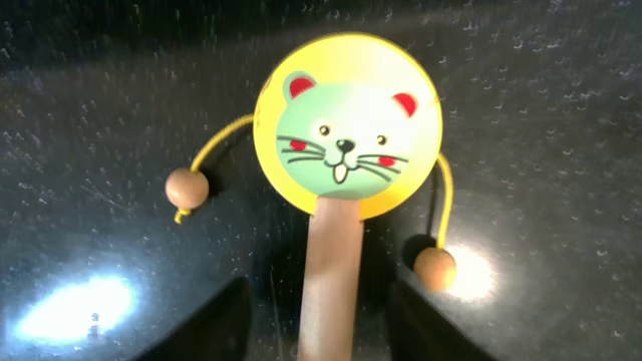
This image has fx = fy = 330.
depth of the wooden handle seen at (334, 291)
Estimated at 7.9 centimetres.

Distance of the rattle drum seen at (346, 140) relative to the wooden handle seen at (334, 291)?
Approximately 3.6 centimetres.

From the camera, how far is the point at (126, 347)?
Looks like 10.8 centimetres.

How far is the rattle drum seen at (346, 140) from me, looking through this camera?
It's 7.8 centimetres away.

